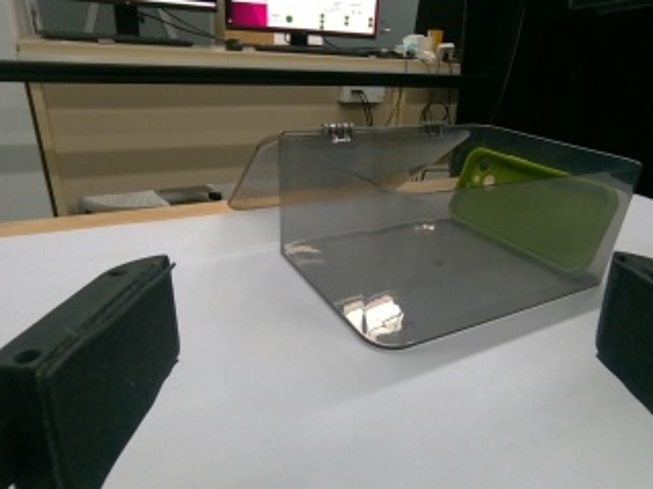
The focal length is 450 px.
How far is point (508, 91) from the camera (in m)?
1.396
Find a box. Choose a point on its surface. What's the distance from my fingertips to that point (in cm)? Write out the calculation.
Where the fingertips would meet: at (378, 272), depth ~ 11.4 cm
Box: at (428, 254), depth ~ 24.0 cm
Forward = object depth - fingertip depth = 24.0 - 11.4 = 12.6 cm
Right of the fingertips ~ 3.8 cm
Down from the fingertips ~ -0.1 cm
Straight-line distance = sqrt(forward**2 + right**2 + down**2) = sqrt(12.6**2 + 3.8**2 + (-0.1)**2) = 13.2 cm
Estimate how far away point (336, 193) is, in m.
0.264
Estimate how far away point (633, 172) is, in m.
0.311
